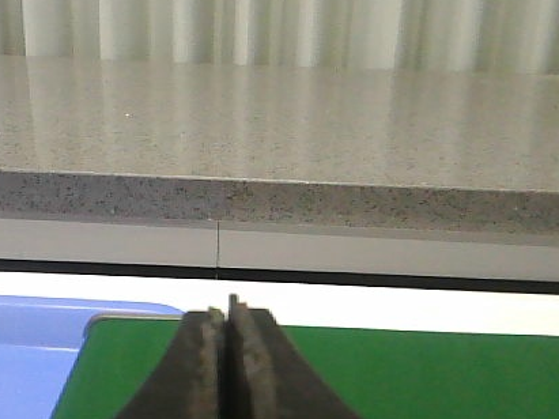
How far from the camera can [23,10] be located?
41.54 inches

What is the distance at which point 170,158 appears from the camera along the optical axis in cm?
60.4

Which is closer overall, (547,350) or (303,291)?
(547,350)

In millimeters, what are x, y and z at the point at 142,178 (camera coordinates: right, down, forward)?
(-116, -26, 556)

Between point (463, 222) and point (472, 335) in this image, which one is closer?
point (472, 335)

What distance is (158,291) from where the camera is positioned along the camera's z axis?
1.855ft

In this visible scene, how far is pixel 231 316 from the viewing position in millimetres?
116

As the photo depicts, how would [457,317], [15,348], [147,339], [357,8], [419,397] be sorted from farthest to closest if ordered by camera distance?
[357,8], [457,317], [15,348], [147,339], [419,397]

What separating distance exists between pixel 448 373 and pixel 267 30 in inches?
31.81

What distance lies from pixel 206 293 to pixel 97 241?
4.34 inches

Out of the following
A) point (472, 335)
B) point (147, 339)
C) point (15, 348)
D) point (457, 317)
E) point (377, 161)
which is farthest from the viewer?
point (377, 161)

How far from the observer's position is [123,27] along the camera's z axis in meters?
1.073

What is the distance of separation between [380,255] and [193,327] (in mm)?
500

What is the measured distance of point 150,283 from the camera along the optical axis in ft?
1.894

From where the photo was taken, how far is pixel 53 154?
1.965 ft

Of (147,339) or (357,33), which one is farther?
(357,33)

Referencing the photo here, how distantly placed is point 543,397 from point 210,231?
0.313 m

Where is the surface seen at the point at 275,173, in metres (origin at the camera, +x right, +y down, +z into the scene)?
(-0.004, -0.031, 0.582)

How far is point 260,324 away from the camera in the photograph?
11.0 cm

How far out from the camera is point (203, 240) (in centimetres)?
58.8

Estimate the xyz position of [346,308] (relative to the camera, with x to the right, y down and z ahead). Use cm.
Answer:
(5.4, 8.1, 55.8)

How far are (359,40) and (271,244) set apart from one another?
23.10 inches

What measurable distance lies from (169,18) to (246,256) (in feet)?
1.987
